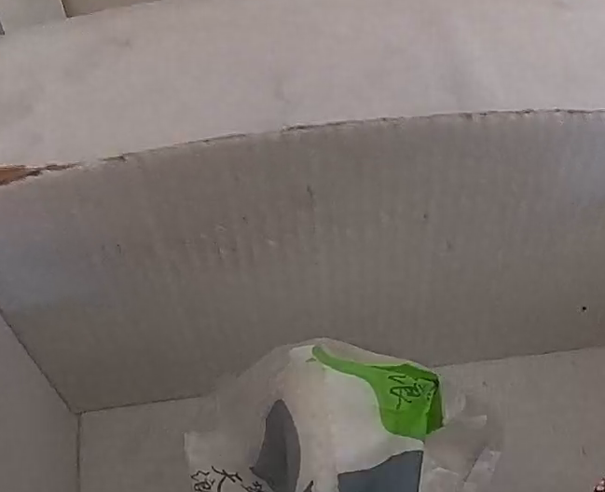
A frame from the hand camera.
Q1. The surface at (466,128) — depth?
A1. 16.2 cm

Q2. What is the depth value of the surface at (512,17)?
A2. 37.7 cm

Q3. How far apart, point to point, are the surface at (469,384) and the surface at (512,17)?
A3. 24.0 cm

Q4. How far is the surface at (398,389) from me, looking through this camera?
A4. 13.9 cm

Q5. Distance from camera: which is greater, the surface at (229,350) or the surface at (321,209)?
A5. The surface at (229,350)

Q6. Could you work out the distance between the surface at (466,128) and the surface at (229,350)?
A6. 10.3 cm

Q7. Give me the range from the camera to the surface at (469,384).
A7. 23.2 cm

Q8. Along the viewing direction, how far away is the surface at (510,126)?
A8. 16.2 cm

